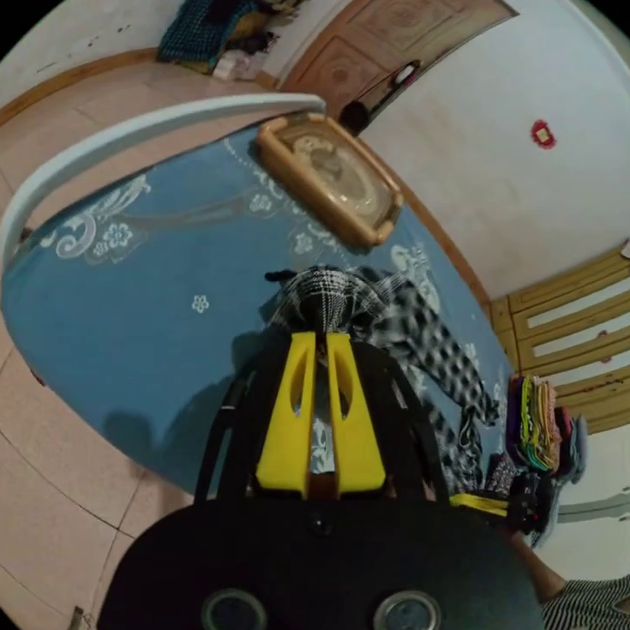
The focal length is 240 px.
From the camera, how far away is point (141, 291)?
309 millimetres

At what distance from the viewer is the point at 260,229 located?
1.564 feet

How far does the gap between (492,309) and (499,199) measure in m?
1.487

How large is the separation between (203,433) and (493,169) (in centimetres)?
321.9

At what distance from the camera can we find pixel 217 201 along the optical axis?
43.9 centimetres

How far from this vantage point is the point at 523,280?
8.383 ft

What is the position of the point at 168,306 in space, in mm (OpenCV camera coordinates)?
(-221, -18, 328)

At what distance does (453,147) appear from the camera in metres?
2.022

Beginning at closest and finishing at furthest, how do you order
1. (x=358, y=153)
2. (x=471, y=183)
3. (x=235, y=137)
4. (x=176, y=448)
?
1. (x=176, y=448)
2. (x=235, y=137)
3. (x=358, y=153)
4. (x=471, y=183)

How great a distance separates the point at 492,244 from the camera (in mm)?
2530

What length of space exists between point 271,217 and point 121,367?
0.408 metres

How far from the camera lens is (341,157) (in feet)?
2.372

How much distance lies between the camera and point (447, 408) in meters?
0.655

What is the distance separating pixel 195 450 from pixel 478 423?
98.4 cm

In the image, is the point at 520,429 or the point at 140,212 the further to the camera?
the point at 520,429

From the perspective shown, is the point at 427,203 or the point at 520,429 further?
the point at 427,203

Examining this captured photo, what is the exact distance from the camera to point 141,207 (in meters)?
0.342

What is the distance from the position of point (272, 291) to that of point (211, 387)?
201mm

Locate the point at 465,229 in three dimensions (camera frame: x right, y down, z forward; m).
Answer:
(1.868, -1.128, 2.616)

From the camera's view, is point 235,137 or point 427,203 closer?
point 235,137

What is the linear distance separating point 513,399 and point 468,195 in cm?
237.7

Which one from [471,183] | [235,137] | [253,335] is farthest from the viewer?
[471,183]

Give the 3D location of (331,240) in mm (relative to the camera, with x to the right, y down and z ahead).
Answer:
(40, -187, 593)
